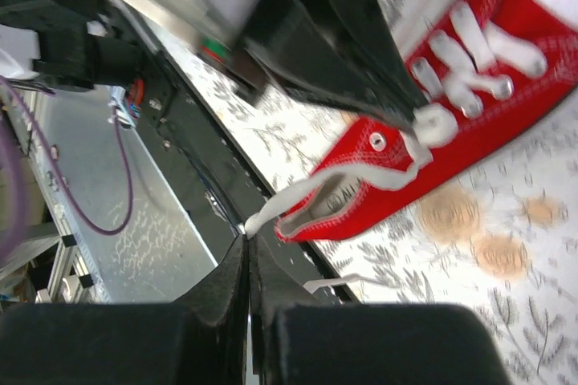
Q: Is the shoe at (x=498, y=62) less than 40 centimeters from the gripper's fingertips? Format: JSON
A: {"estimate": true}
